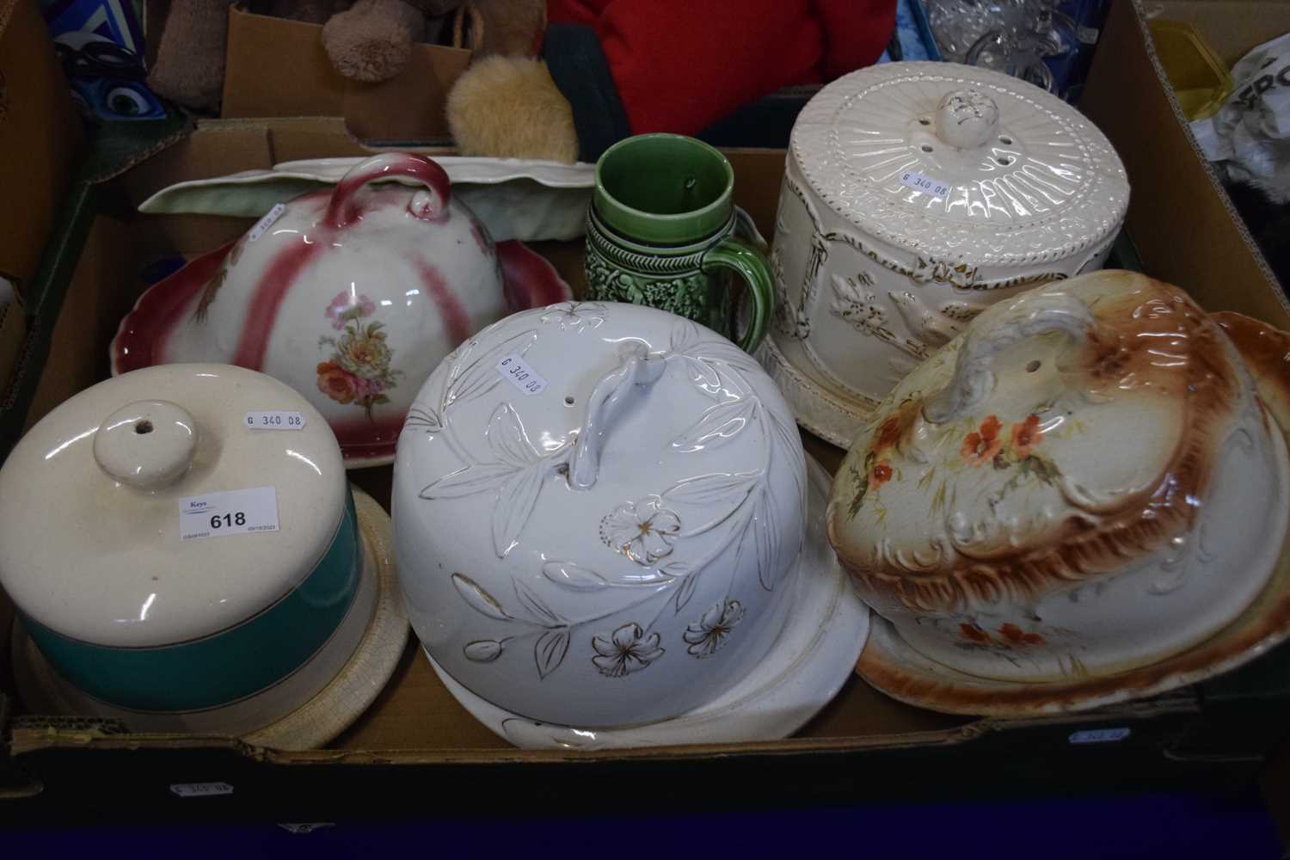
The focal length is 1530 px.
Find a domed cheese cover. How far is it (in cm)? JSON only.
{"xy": [598, 514], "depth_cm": 74.3}
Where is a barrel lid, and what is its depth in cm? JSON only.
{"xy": [961, 162], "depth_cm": 85.0}
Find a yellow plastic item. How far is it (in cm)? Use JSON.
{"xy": [1191, 67], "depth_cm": 115.7}
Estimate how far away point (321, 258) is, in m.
0.891
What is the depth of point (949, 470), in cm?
77.7
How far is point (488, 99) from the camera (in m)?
1.050
